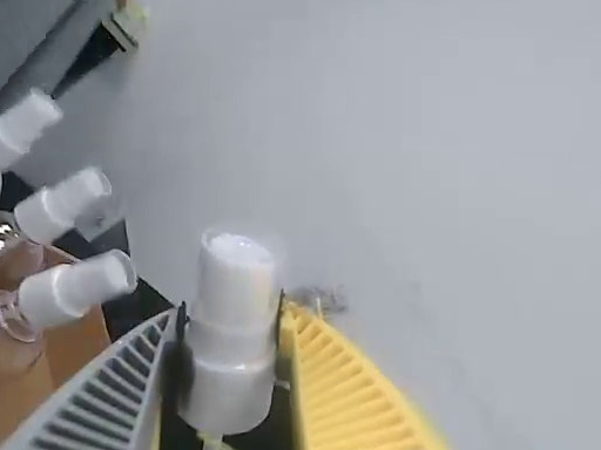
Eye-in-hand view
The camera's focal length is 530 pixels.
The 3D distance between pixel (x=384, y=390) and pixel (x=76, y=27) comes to 0.676 metres.
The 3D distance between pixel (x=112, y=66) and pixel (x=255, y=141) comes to 0.897 metres.
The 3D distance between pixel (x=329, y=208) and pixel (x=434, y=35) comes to 0.405 metres.
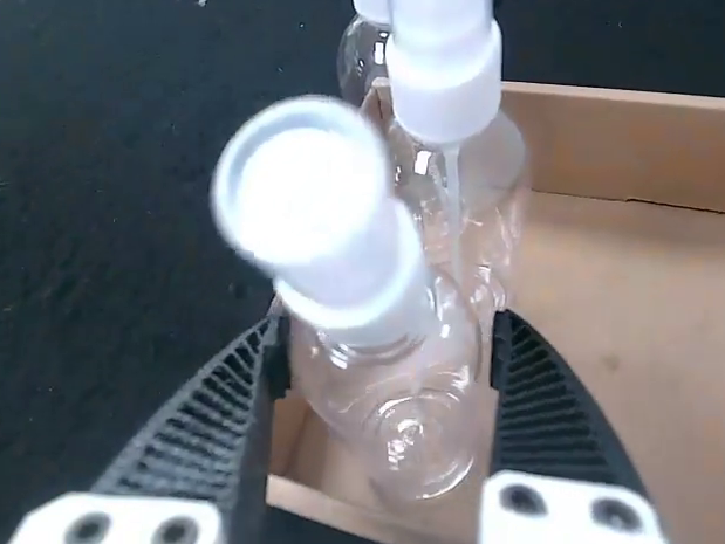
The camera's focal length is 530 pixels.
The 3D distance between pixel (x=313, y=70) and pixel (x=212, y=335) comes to 0.160 metres.
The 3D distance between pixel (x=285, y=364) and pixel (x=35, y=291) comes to 0.194 metres.
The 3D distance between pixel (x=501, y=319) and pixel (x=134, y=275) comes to 0.186 metres.
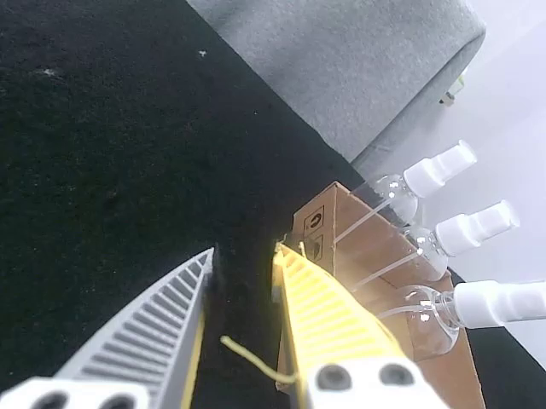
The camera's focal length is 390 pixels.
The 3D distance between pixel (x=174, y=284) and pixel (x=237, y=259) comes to 0.164 metres.
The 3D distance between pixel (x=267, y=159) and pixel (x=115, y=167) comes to 0.154 metres.
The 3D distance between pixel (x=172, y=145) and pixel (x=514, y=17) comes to 1.827 metres.
